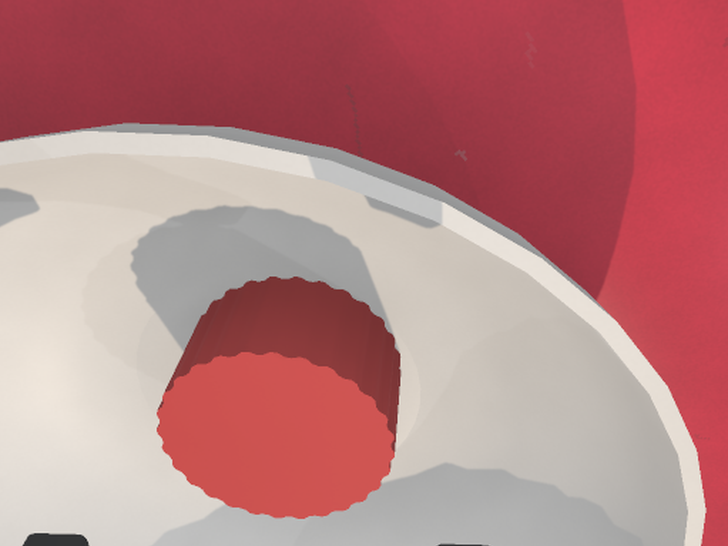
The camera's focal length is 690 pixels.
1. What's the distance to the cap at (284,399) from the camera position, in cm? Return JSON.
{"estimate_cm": 14.3}
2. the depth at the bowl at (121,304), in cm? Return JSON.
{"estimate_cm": 16.6}
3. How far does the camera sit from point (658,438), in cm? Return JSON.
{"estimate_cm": 11.8}
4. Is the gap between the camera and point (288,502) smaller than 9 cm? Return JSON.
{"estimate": false}
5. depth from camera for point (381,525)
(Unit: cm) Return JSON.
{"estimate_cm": 19.8}
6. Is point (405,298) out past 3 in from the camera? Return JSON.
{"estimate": true}
